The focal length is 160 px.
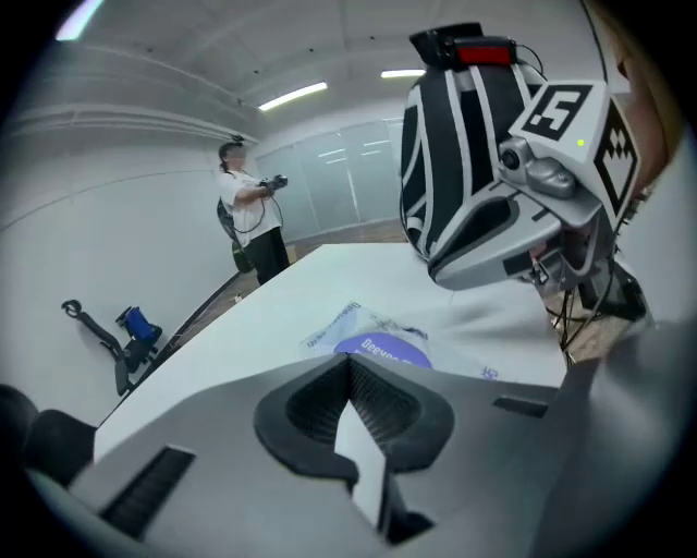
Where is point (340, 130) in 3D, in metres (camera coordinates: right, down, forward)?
(-0.176, -3.521, 3.128)

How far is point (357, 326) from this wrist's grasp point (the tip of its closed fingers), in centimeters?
8.8

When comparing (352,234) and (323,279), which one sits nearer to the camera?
(323,279)

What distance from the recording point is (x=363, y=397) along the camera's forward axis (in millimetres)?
88

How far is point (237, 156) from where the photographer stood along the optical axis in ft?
3.570

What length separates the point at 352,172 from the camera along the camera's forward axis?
351.7 centimetres

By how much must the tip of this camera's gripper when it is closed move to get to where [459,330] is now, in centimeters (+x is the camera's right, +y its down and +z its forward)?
(13.3, 1.4, 7.0)

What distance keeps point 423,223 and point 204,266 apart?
10.292 ft

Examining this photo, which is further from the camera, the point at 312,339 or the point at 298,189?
the point at 298,189

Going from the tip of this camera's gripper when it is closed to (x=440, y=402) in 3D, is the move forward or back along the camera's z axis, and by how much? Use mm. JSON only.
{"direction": "back", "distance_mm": 63}

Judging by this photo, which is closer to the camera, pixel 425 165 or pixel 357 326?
pixel 357 326

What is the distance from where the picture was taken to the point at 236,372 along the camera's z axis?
0.645 feet

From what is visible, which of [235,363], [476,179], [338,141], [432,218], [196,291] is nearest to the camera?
[476,179]

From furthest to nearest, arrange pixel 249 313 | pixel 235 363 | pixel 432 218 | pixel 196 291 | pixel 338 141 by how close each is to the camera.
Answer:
pixel 338 141
pixel 196 291
pixel 249 313
pixel 432 218
pixel 235 363

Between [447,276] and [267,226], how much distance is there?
4.963 ft

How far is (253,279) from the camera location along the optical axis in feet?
8.885

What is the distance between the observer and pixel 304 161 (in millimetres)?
3485

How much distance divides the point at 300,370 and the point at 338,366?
1.00 inches

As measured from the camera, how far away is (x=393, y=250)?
17.35 inches

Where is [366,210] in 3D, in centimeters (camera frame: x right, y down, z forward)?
(45.6, -163.8, 382.3)

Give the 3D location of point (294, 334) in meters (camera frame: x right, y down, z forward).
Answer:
(-0.085, 0.089, 0.247)

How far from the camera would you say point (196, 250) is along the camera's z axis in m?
2.058

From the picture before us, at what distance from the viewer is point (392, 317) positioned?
0.232 m

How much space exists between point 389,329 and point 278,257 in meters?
1.500

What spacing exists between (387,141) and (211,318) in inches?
191.79

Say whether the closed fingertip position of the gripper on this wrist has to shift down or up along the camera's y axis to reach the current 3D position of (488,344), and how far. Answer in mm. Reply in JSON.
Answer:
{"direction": "down", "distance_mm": 25}

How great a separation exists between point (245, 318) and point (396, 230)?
3.383 meters
